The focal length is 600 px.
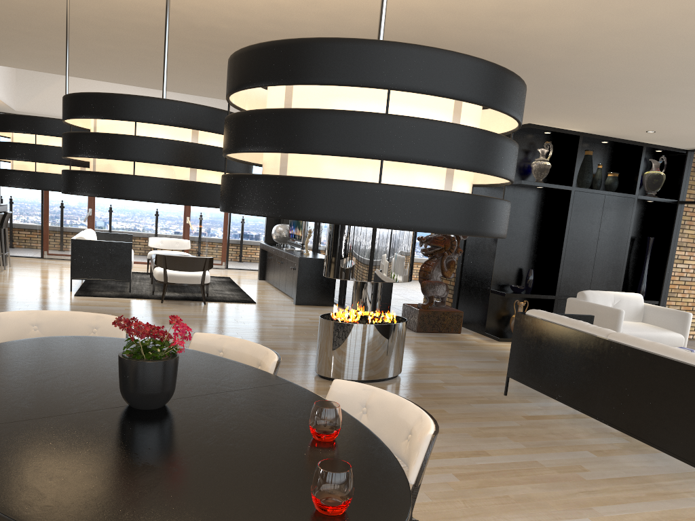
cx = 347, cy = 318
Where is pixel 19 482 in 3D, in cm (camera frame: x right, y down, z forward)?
(-74, 37, 135)

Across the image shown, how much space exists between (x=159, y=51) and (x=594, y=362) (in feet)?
15.1

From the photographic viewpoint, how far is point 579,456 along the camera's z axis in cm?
397

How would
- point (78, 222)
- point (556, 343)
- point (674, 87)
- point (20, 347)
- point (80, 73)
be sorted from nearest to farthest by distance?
point (20, 347), point (556, 343), point (674, 87), point (80, 73), point (78, 222)

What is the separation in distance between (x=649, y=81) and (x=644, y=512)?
3.54 meters

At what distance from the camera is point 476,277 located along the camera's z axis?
8331 millimetres

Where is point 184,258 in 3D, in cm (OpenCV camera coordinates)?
(-222, -81, 818)

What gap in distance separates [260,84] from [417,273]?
772 centimetres

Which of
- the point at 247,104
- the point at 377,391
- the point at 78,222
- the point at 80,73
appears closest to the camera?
the point at 247,104

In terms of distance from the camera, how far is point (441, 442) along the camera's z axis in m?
3.99

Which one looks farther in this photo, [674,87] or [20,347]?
[674,87]

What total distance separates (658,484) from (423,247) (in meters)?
5.32

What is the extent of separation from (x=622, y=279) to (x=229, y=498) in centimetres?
804

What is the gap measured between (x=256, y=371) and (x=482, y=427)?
243 centimetres

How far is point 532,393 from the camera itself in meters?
5.41

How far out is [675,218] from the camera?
27.3 feet

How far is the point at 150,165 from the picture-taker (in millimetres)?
1594

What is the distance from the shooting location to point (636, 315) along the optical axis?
687 centimetres

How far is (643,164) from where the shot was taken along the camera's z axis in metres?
7.98

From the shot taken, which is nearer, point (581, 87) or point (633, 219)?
point (581, 87)

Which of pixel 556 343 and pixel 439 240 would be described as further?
pixel 439 240

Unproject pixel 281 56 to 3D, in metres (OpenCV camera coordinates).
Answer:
(-0.10, -0.39, 0.88)

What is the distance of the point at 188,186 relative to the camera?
1.57 metres
